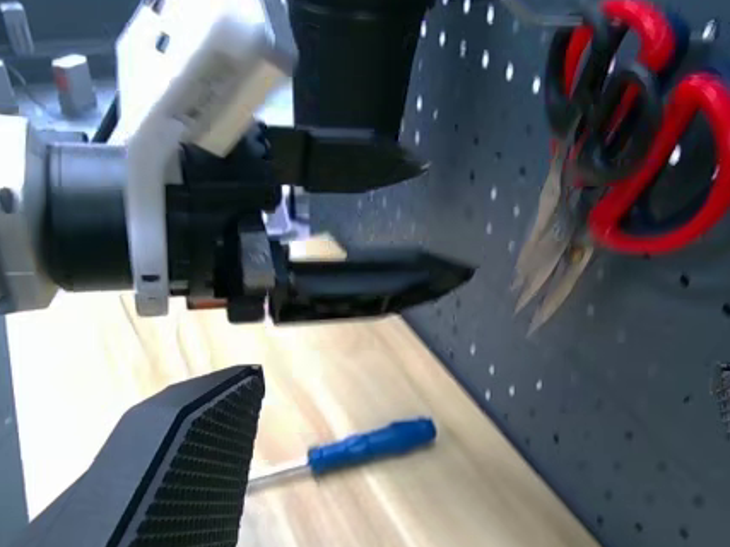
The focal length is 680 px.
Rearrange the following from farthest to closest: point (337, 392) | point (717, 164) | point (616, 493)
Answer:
point (337, 392), point (616, 493), point (717, 164)

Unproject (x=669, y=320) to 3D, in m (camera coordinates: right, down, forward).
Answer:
(0.131, 0.020, 0.280)

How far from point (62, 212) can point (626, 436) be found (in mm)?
271

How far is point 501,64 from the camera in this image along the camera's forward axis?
0.351 meters

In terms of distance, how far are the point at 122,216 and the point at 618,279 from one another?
0.691 ft

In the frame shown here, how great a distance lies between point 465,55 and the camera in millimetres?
378

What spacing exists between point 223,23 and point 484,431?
0.338m

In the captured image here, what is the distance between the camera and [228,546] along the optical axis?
0.087 metres

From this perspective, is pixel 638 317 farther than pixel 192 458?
Yes

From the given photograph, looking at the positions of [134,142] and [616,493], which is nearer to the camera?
[134,142]

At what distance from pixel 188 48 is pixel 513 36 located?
0.202m

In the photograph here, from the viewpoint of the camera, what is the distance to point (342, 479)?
0.412 metres

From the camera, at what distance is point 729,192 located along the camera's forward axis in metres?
0.216

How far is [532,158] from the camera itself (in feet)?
1.127

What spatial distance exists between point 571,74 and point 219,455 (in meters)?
0.223

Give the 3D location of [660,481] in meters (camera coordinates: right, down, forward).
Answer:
(0.144, 0.101, 0.311)

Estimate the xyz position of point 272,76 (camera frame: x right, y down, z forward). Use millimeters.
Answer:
(-24, -53, 189)

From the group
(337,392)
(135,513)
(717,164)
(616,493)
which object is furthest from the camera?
(337,392)

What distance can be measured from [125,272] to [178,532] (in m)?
0.172

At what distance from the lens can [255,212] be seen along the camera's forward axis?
0.234 metres

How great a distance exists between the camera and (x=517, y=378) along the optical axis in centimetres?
41.2

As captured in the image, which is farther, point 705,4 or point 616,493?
point 616,493

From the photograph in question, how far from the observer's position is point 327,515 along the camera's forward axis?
0.390 meters
